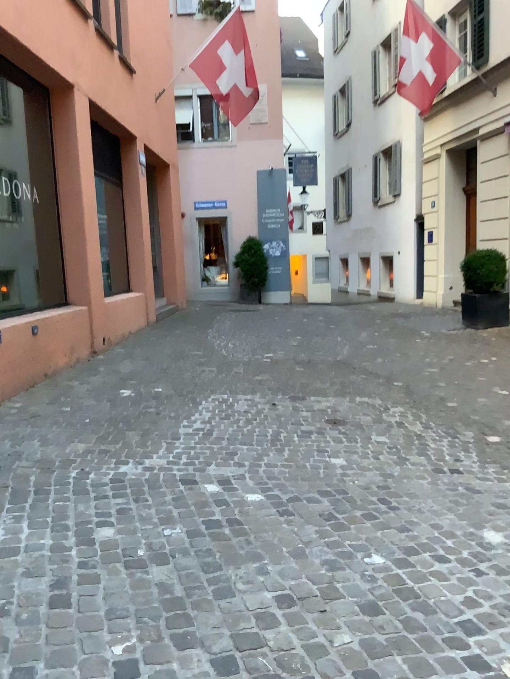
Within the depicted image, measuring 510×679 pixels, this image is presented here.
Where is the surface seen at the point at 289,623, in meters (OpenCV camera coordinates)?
(0.13, 1.04, 2.01)

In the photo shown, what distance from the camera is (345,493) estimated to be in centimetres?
319

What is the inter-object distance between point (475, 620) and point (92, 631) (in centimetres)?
137

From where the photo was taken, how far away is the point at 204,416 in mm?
4543

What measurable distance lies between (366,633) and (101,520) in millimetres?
1343

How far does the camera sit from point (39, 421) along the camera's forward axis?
166 inches

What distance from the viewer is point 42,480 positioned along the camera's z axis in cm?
314

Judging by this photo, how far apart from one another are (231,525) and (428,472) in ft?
4.81

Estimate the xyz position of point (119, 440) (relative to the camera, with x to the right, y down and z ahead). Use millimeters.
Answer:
(-919, 742, 3873)

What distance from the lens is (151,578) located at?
2242 millimetres

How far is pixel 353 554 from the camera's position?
2.52 m

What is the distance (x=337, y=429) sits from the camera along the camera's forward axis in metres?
4.35

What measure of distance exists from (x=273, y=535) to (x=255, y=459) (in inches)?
40.7

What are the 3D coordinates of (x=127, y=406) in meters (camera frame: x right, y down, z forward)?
(-1.05, 0.62, 4.72)

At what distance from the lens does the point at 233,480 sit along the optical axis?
3312mm

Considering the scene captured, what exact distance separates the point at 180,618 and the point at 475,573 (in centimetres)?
128

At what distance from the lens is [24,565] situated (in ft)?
7.45
